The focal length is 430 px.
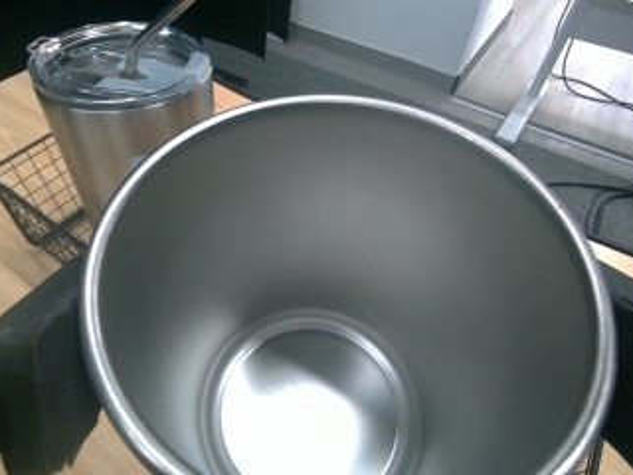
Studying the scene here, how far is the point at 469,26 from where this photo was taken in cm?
157.0

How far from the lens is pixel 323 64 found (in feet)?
5.895

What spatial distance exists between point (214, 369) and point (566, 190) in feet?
5.174

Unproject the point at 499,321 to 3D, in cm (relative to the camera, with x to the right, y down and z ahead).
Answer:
(3.6, 1.6, 8.6)

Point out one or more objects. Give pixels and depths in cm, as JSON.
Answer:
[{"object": "tumbler", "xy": [117, 109], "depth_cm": 19.0}]

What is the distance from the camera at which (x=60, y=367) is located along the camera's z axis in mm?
61

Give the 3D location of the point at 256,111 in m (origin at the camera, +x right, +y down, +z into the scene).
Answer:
(-0.012, -0.024, 0.083)

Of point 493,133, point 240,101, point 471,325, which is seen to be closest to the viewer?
point 471,325

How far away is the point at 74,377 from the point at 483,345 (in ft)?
0.247

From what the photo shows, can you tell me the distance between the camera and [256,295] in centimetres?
10.5

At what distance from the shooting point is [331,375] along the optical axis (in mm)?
107

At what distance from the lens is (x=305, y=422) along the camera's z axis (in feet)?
0.326

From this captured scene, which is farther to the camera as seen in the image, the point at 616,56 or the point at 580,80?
the point at 616,56

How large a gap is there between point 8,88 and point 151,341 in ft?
1.770

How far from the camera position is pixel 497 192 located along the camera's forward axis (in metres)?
0.083

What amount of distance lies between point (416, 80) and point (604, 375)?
185.4cm

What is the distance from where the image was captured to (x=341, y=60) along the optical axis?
1.829 meters
